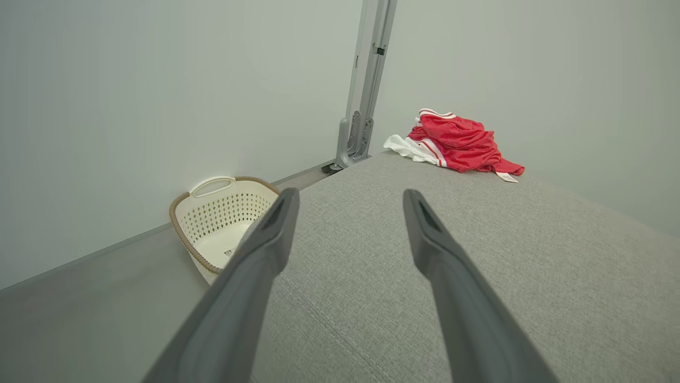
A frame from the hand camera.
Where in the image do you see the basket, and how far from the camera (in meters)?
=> (222,218), 0.687 m
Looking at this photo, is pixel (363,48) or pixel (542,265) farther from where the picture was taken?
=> Pixel (363,48)
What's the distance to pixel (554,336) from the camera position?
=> 0.214 m
